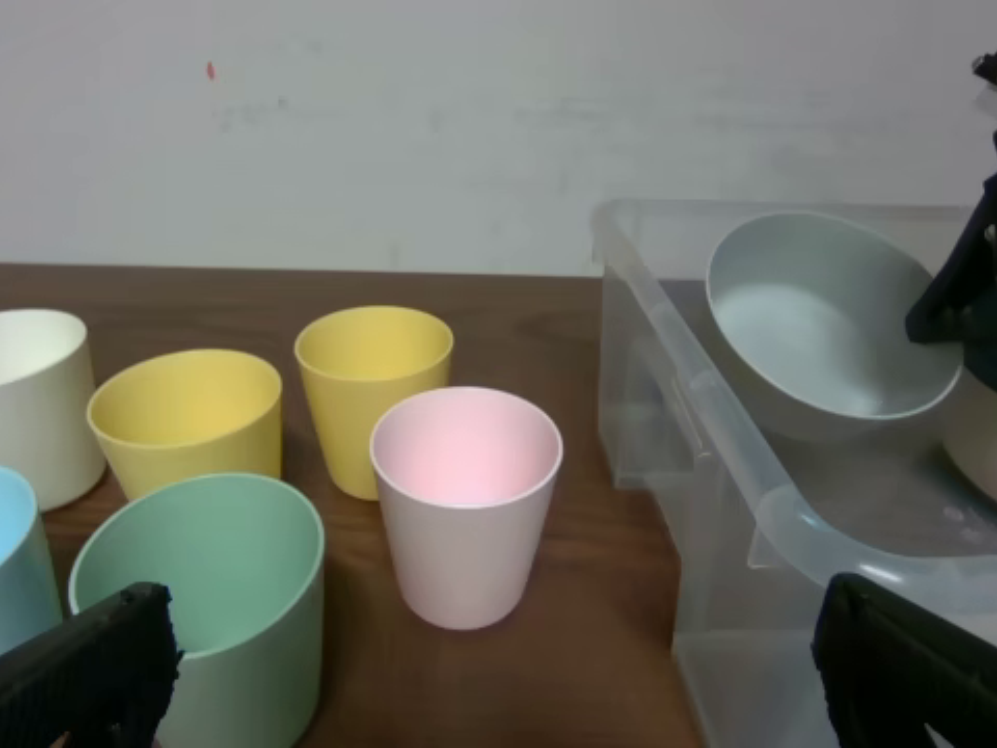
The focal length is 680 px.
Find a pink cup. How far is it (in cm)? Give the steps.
Position in the image: (466, 439)
Edges: (420, 616), (482, 390)
Size in the image = sqrt((482 - 420)^2 + (616 - 390)^2) = 234 px
Physical size ≈ 9.9 cm
Depth = focal length * physical size / size in the image = 680 * 9.9 / 234 = 28.8 cm
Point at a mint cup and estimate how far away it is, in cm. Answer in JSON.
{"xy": [221, 539], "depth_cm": 25.3}
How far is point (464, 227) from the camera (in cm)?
57.8
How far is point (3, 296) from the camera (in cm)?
54.0
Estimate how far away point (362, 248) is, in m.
0.59
